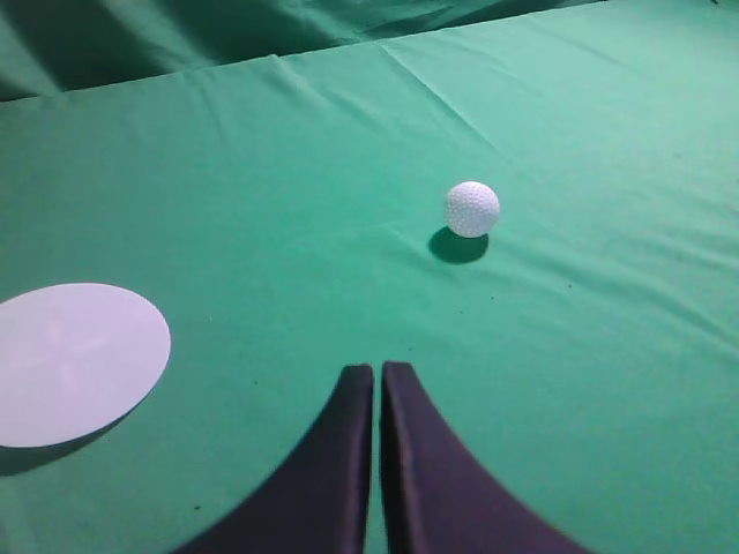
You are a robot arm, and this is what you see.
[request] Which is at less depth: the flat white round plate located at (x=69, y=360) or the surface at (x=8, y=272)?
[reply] Pretty sure it's the flat white round plate located at (x=69, y=360).
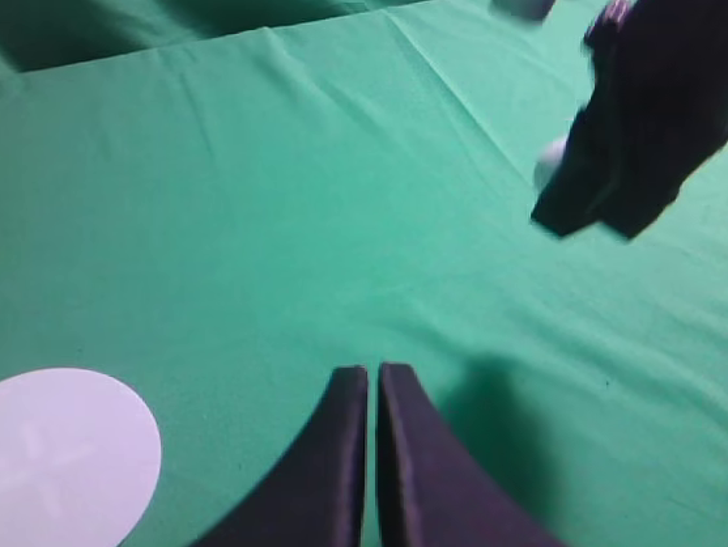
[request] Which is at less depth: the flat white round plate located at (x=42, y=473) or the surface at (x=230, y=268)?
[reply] Pretty sure it's the flat white round plate located at (x=42, y=473).
